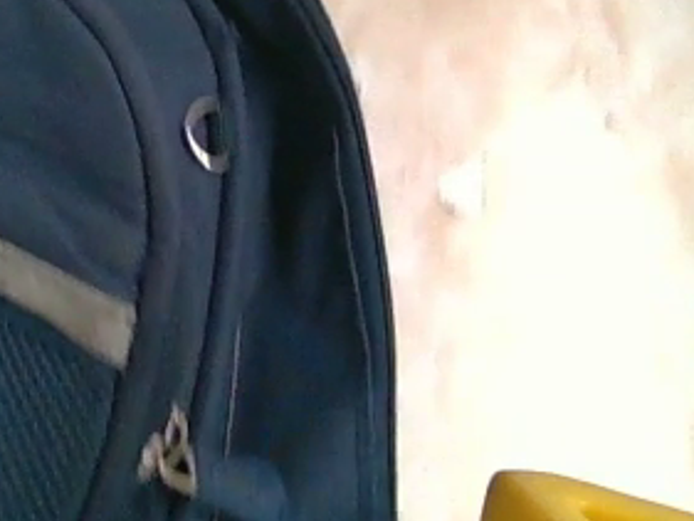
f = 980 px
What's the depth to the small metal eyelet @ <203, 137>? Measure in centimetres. 18.1 centimetres from the camera.
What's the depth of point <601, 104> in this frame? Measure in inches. Looks like 11.0 inches.
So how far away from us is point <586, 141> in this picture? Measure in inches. I'd estimate 10.9 inches.
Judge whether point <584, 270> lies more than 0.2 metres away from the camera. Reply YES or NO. YES
